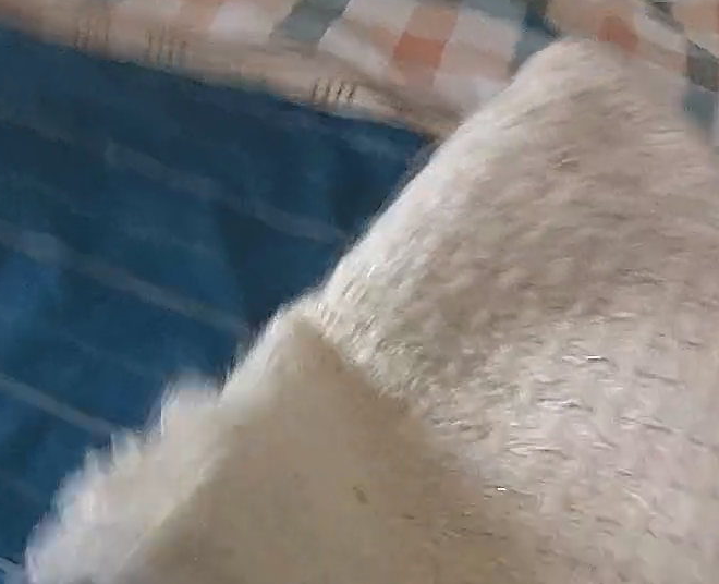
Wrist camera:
> Which sits further from the lens, pixel (x=179, y=361) or pixel (x=5, y=498)?
Pixel (x=179, y=361)
> In this photo, does pixel (x=148, y=159) lie less than 100 mm from the point the shot was taken from? Write 1 for yes and 0 for no.
0
> Can you tell how far pixel (x=426, y=125) is from the camera (millimeters)?
~357 mm
> Depth reading at pixel (x=182, y=162) (millimeters)?
~315 mm
> Give the depth of pixel (x=567, y=16) relative to the camera. (Unit: millimeters)
~432 mm
